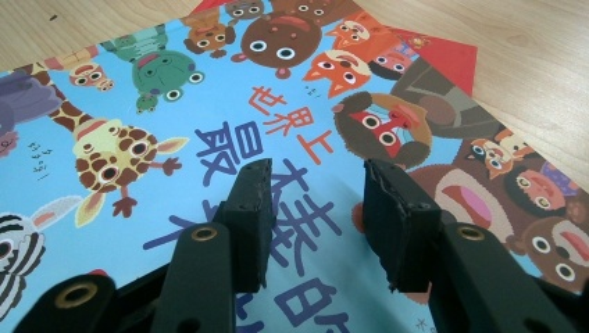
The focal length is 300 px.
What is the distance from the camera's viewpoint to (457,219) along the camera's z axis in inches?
4.32

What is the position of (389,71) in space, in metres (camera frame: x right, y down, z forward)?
(0.048, -0.048, 0.151)

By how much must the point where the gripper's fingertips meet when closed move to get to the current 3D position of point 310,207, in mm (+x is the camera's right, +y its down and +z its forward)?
(-3, 9, 0)

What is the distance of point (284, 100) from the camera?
0.463 ft

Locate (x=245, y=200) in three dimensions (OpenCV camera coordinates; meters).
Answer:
(-0.012, 0.008, 0.073)

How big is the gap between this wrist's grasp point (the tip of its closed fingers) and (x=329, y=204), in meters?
0.009

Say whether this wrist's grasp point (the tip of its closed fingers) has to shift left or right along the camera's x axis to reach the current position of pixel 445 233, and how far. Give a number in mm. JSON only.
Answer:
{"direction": "right", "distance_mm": 24}

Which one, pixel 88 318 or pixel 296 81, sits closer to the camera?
pixel 88 318

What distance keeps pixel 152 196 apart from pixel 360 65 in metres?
0.12

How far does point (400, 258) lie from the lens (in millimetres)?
70

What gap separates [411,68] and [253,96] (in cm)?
8.1

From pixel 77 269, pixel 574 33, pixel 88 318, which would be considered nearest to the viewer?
pixel 88 318

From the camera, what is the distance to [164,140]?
0.13 m

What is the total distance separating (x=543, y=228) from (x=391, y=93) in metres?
0.08

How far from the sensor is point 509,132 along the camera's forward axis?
13.1 centimetres

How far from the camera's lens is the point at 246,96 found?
0.14 m

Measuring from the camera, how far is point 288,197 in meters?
0.12

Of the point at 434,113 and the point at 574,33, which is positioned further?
the point at 574,33

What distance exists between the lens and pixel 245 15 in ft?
0.58

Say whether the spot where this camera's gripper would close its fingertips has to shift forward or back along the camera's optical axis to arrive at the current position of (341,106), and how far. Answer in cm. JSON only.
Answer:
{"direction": "forward", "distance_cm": 2.7}

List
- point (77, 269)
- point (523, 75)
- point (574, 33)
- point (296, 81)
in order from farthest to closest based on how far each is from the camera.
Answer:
point (574, 33)
point (523, 75)
point (296, 81)
point (77, 269)

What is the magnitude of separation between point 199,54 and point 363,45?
87 millimetres

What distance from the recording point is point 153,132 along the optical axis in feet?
0.43

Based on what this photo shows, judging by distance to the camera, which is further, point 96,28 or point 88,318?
point 96,28

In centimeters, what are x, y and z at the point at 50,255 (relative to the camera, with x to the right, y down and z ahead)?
(-8.4, 3.1, 10.3)

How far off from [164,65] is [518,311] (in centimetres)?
16.5

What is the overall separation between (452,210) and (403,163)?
0.083ft
